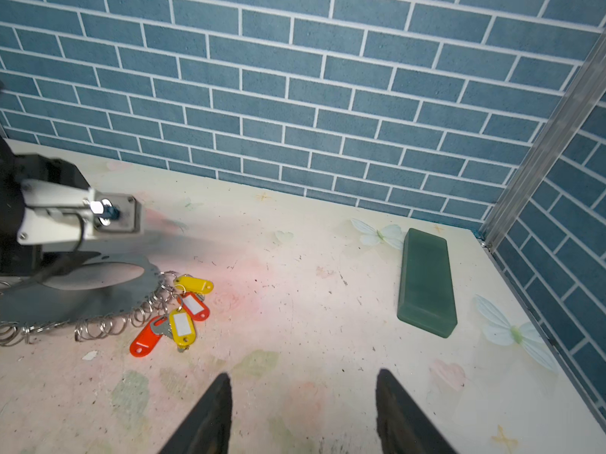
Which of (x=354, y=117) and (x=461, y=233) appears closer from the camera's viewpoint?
(x=354, y=117)

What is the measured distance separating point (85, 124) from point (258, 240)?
521 mm

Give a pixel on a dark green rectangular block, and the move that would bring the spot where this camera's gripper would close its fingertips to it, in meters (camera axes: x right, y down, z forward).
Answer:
[427,283], offset (0.180, 0.022, 0.275)

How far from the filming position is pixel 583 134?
43.0 centimetres

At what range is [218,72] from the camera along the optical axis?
19.89 inches

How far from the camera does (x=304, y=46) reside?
0.464m

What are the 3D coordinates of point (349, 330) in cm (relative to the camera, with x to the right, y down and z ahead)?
(5.9, 12.3, 31.9)

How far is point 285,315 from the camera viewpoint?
1.059 feet

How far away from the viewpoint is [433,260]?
41.3cm

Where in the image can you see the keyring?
(88, 299)

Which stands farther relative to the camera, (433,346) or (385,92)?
(385,92)

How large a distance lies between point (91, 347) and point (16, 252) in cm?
11.8

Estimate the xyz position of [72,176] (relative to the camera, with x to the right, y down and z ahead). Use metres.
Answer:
(-0.212, -0.043, 0.236)

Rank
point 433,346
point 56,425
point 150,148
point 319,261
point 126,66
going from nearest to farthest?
point 56,425, point 433,346, point 319,261, point 126,66, point 150,148

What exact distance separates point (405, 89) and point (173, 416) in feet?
1.813

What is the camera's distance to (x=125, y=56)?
51.5 cm

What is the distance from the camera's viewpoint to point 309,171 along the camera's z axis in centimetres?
57.7

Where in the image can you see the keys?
(182, 310)

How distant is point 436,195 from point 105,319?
1.991 feet

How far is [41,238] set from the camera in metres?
0.199
